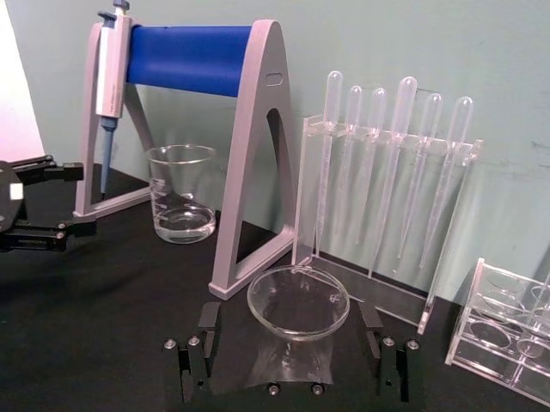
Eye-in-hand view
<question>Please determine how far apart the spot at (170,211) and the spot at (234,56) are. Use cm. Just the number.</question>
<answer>21.7</answer>
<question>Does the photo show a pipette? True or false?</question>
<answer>True.</answer>
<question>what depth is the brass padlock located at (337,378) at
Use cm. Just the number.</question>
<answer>No brass padlock in view.</answer>
